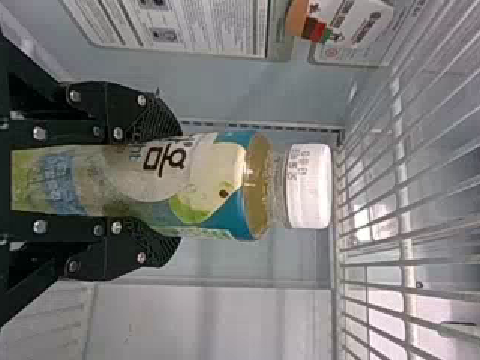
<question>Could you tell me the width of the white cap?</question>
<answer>0.020 metres</answer>
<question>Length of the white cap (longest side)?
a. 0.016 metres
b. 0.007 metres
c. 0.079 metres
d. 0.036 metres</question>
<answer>d</answer>
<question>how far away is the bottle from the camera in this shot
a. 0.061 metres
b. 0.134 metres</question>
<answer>b</answer>
